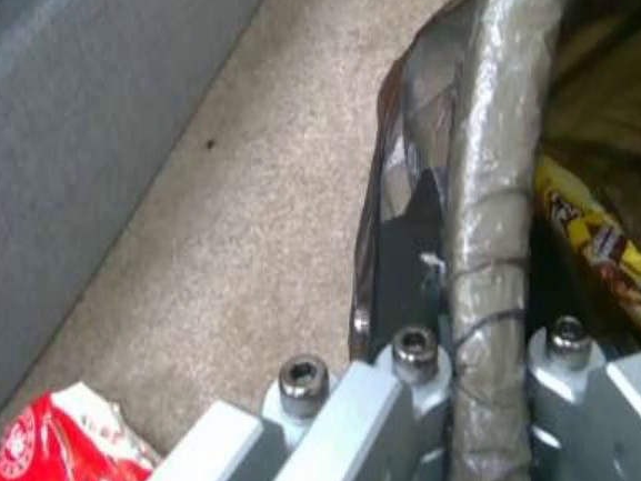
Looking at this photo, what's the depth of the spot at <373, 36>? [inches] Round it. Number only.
25
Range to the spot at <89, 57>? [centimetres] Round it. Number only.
45
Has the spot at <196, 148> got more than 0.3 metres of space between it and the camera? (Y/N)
Y
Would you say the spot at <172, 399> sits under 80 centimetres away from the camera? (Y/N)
Y
